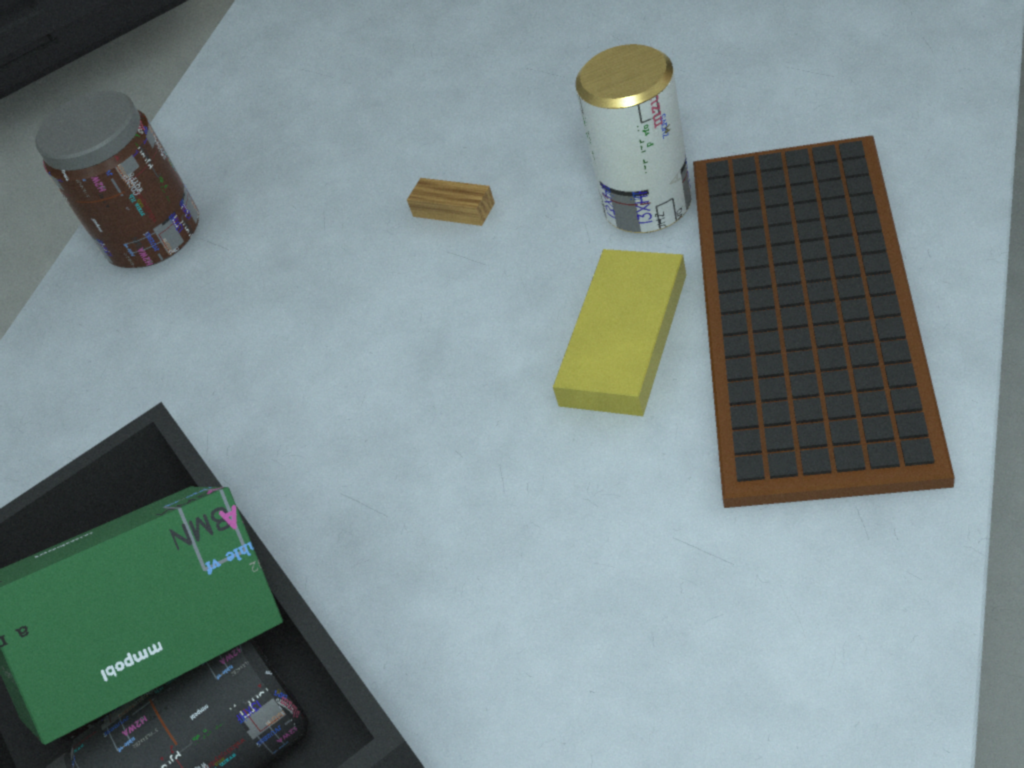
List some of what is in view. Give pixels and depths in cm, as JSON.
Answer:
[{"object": "block", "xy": [451, 201], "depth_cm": 91.5}]

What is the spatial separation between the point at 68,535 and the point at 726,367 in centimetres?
43.3

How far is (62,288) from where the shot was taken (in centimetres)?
98.4

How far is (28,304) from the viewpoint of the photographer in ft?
3.218

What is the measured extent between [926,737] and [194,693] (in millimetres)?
374

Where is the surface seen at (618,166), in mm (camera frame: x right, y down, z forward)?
(73, -149, 824)

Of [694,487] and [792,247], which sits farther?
[792,247]

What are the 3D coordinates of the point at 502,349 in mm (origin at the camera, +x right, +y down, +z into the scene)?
(-7, -24, 833)

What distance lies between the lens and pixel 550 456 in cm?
76.5

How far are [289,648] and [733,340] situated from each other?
1.102 ft

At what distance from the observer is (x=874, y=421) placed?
0.708m

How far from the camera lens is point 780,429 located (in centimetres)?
71.9

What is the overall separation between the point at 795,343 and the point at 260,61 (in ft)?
2.058

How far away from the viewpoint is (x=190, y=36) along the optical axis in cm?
238.5

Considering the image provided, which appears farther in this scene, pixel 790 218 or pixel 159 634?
pixel 790 218

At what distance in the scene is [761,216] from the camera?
835mm

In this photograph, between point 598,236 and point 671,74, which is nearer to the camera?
point 671,74

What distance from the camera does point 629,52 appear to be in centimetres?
81.2
